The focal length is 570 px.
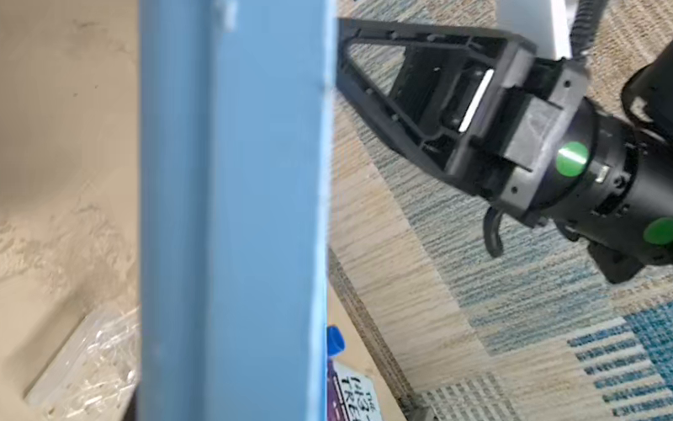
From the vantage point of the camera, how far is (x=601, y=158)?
290 millimetres

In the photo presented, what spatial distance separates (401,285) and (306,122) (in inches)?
28.26

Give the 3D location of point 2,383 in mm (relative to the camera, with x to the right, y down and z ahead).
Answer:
(-215, 105, 353)

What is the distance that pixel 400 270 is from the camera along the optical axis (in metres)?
0.75

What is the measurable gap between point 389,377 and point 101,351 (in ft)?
1.45

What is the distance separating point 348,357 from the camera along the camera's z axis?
690mm

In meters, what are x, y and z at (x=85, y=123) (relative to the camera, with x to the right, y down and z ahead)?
(-0.229, -0.071, 0.478)

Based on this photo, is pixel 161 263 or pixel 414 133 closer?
pixel 161 263

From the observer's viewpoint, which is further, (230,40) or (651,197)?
(651,197)

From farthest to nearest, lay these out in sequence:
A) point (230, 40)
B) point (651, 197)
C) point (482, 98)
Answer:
point (651, 197), point (482, 98), point (230, 40)

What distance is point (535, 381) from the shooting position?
735mm

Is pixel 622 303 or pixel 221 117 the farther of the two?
pixel 622 303

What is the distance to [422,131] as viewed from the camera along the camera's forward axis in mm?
264

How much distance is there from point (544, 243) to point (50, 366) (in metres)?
0.51

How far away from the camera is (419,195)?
2.342 ft

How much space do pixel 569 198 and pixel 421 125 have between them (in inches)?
3.07

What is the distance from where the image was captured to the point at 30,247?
39.6 centimetres

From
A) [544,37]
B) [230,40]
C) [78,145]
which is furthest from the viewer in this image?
[78,145]

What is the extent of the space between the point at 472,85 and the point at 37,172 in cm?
33.9

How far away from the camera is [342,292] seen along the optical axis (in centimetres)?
76.5

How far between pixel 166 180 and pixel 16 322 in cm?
38.8

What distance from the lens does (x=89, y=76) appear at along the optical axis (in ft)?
1.66

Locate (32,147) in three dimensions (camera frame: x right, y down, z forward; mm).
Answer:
(-248, -45, 424)
